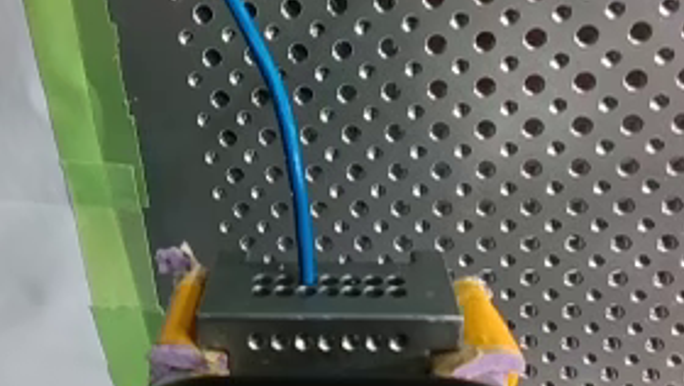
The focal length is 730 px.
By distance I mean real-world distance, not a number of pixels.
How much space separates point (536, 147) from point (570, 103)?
24 mm

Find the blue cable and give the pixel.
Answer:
(260, 59)

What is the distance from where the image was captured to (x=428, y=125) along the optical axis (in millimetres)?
330

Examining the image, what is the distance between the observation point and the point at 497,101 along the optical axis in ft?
1.048

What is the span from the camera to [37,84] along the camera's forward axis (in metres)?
0.349

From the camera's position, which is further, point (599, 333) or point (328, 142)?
point (599, 333)

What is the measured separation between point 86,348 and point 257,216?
151mm

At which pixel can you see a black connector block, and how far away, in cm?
(326,323), 12.1 cm

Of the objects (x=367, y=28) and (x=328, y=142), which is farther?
(x=328, y=142)

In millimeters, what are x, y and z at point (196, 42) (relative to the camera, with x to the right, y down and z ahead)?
(-65, -67, 326)

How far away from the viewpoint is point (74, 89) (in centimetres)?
34.6

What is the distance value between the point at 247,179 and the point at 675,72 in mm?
194

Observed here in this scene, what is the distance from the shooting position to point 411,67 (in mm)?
321

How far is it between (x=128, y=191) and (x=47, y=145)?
0.150 feet

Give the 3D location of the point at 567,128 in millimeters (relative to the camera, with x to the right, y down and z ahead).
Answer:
(98, -28, 321)

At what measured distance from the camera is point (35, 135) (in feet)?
1.196

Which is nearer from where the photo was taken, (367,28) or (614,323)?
(367,28)

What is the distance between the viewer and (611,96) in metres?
0.316

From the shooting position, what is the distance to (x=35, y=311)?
16.74 inches
